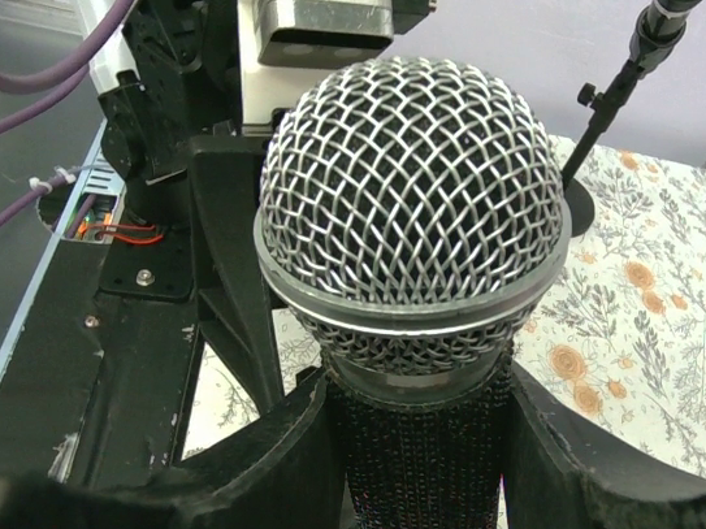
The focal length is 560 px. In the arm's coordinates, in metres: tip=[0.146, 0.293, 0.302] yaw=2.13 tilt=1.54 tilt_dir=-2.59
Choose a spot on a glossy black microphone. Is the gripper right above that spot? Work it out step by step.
Glossy black microphone: at (411, 230)
Spot straight below the gripper: (423, 371)
Offset right in the picture: about -0.021 m
Offset up in the picture: about -0.022 m (measured in the arm's xy plane; from this camera angle, the point appears above the landing spot)
Picture right, in the arm's axes = (cos(yaw), sin(yaw)) = (cos(2.13), sin(2.13)) = (-0.531, 0.848)
Picture up, in the arm's axes = (-sin(yaw), cos(yaw)) = (-0.848, -0.531)
Move = offset right * picture right + offset up * picture up = -0.021 * (-0.531, 0.848) + (-0.022) * (-0.848, -0.531) = (0.030, -0.006) m
Goal = tip + move = (0.146, 0.293) + (0.030, -0.006) = (0.176, 0.287) m
Distance to move = sqrt(0.030^2 + (-0.006)^2) = 0.031 m
Lined up (within 0.02 m)? 0.031 >= 0.02, so no
